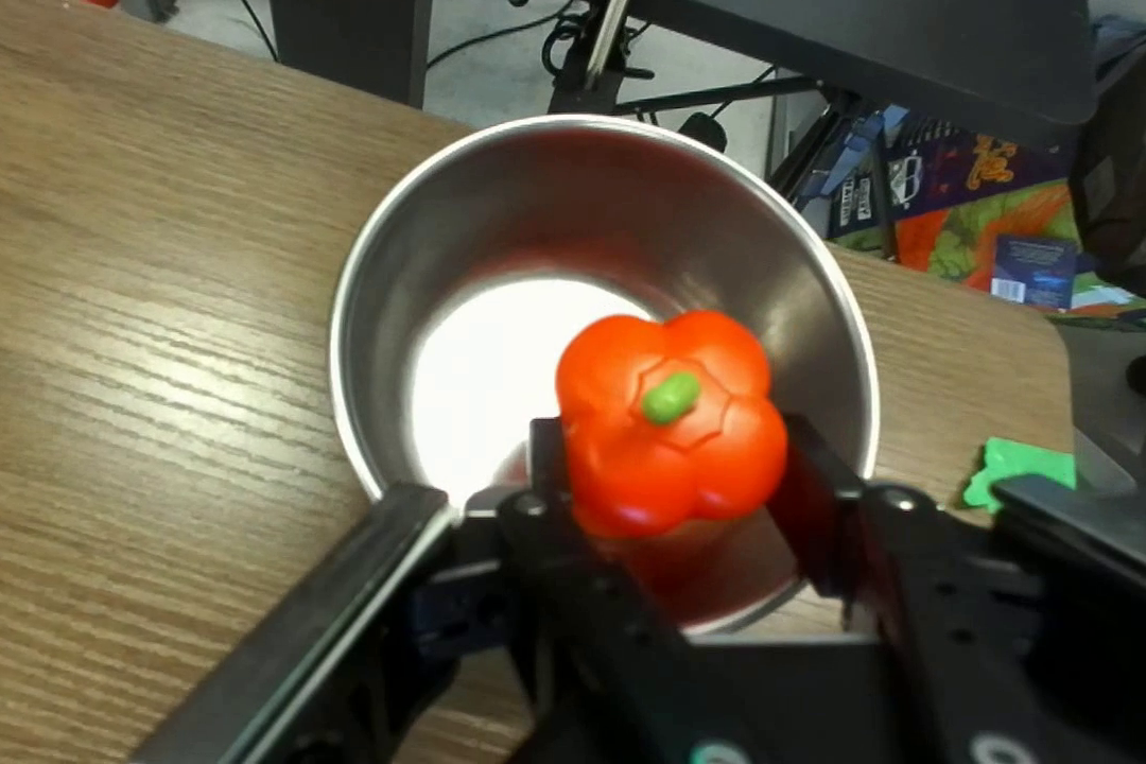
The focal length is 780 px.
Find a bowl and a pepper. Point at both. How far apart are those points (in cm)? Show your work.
Bowl: at (548, 186), depth ≈ 20.4 cm
Pepper: at (649, 476), depth ≈ 14.8 cm
Offset across the image ≈ 7.2 cm
Depth offset = 20.4 - 14.8 = 5.6 cm
Straight-line distance = √(offset across the image² + depth offset²) = √(7.2² + 5.6²) = 9.1 cm
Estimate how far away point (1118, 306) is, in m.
0.828
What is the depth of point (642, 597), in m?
0.096
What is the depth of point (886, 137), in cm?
100.4
